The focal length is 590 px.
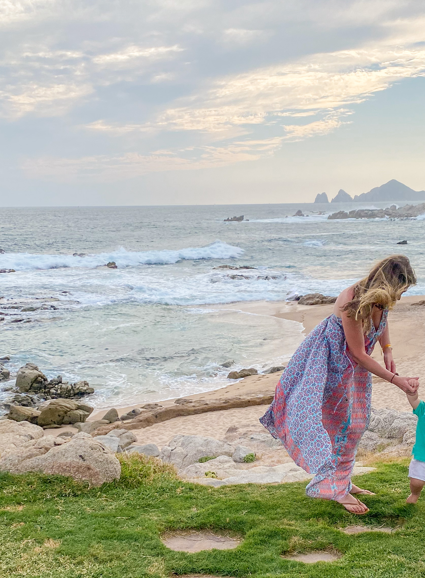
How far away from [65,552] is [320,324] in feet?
9.17

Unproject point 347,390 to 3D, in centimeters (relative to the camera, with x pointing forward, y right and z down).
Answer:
(509, 120, 90)

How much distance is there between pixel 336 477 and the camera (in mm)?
5072

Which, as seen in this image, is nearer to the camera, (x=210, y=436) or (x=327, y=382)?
(x=327, y=382)

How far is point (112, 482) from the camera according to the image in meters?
6.26

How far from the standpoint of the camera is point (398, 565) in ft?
13.8

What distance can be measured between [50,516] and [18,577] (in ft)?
3.62

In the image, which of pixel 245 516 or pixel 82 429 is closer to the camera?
pixel 245 516

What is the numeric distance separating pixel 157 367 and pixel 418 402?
12179 millimetres

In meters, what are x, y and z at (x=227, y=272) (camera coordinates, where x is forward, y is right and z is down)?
(37.88, 0.98, -1.00)

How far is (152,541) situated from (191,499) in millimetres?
972

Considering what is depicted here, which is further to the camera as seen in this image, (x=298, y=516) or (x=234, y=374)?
(x=234, y=374)

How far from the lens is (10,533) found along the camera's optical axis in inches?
202

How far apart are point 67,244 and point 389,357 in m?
59.5

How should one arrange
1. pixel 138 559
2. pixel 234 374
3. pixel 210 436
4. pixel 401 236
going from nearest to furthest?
1. pixel 138 559
2. pixel 210 436
3. pixel 234 374
4. pixel 401 236

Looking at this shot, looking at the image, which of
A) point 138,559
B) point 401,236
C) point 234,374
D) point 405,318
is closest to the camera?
point 138,559

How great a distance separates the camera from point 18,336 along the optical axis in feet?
69.0

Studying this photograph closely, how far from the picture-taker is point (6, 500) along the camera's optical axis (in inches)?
229

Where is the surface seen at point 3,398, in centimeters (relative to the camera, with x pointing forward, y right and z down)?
(1429, -495, 264)

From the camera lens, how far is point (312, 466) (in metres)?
4.90

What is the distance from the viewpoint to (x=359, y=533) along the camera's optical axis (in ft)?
15.8

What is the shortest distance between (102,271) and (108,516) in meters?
36.4

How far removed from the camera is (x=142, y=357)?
17628 mm
